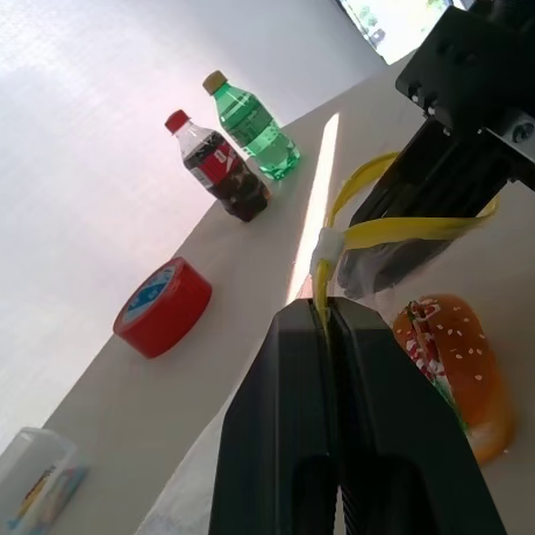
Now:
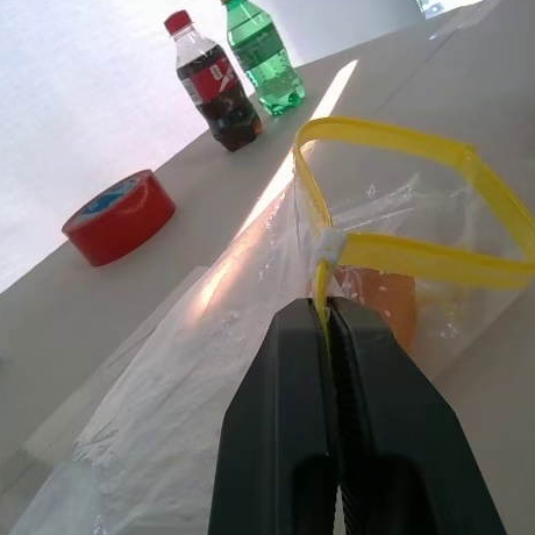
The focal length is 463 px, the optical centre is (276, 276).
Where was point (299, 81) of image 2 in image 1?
[292, 144]
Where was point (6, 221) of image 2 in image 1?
[43, 332]
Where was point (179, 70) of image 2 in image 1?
[186, 161]
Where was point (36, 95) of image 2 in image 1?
[49, 210]
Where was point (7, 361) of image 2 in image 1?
[95, 467]
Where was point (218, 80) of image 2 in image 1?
[223, 163]
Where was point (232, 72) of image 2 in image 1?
[233, 152]
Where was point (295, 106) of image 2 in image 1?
[294, 166]
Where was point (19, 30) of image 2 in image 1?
[24, 157]
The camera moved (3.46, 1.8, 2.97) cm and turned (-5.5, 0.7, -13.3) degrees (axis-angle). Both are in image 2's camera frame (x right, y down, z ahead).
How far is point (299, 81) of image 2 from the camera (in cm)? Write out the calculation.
Match in image 1: (292, 144)
Lens distortion: small
Corrected for the turn = (292, 144) rotated by (5.5, -0.7, 13.3) degrees = (323, 102)
Shift in x = 323 - 299 = 24 px
Pixels from centre = 323 - 276 = 47 px
Depth = (focal length * move right - pixels from centre * move ahead) / shift = (463 * 3.46 - 47 * 2.97) / 24 = (1601.98 - 139.59) / 24 = 1462.39 / 24 = 60.9 cm
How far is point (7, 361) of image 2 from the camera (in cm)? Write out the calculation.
Match in image 1: (95, 467)
Lens distortion: small
Corrected for the turn = (95, 467) rotated by (5.5, -0.7, 13.3) degrees = (61, 373)
Shift in x = 61 - 7 = 54 px
Pixels from centre = 61 - 276 = -215 px
Depth = (focal length * move right - pixels from centre * move ahead) / shift = (463 * 3.46 - (-215) * 2.97) / 54 = (1601.98 - (-638.55)) / 54 = 2240.53 / 54 = 41.5 cm
